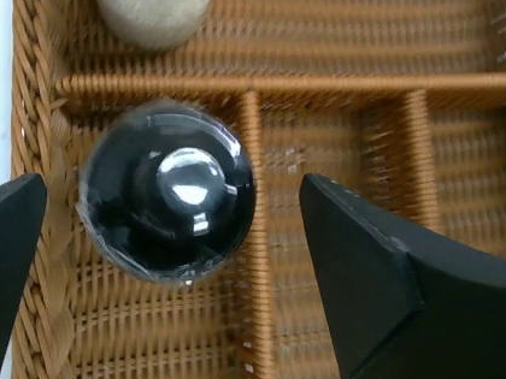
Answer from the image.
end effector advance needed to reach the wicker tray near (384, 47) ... 141 mm.
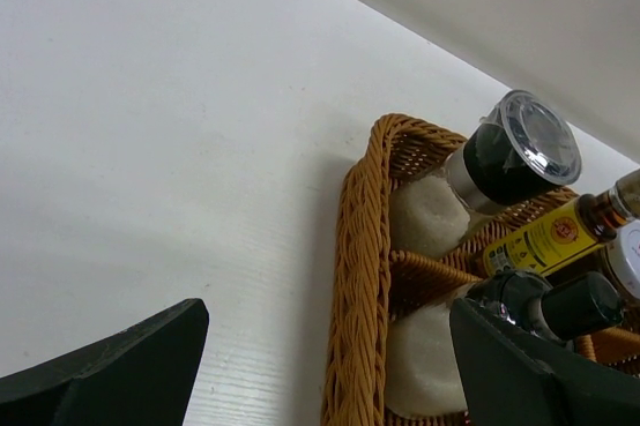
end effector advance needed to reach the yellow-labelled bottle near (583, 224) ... 122 mm.
